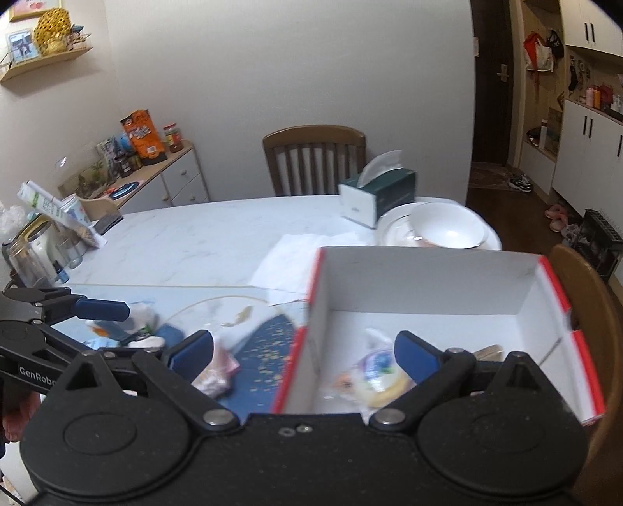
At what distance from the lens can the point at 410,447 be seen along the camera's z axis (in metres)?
0.047

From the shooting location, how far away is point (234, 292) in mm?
448

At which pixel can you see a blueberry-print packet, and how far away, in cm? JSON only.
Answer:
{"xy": [373, 374], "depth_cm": 26.1}

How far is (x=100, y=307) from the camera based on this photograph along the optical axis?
194mm

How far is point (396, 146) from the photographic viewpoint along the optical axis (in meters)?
1.134

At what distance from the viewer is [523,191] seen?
2.029 metres

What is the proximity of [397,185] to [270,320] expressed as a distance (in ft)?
1.114

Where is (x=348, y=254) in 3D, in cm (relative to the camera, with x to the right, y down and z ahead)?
(4.8, -1.3, 32.5)

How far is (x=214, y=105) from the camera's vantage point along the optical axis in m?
1.103

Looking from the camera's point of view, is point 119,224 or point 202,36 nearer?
point 119,224

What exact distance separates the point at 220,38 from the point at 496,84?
253.7cm

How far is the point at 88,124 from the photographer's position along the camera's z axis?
88.1cm

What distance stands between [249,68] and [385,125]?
0.616 meters

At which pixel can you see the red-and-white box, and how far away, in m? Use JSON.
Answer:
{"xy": [428, 288], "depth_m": 0.331}

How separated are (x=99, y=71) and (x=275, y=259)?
133.9cm

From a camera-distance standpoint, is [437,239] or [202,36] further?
[202,36]

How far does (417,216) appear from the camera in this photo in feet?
1.293

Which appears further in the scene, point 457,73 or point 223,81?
point 223,81

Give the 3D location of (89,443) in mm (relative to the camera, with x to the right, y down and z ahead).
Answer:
(-43, 35, 37)
